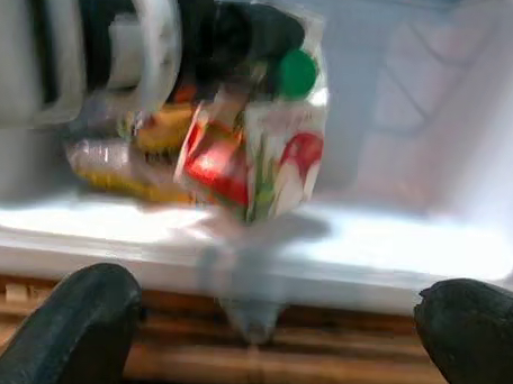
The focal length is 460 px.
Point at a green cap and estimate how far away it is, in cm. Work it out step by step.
Location: (298, 66)
Endpoints: (298, 49), (298, 99)
Size in the image = 99 - 49 = 50 px
Real size ≈ 2.7 cm
Depth = focal length * real size / size in the image = 460 * 2.7 / 50 = 24.8 cm
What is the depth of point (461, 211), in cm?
36.6
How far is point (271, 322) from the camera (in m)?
0.288
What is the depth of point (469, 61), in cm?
38.0
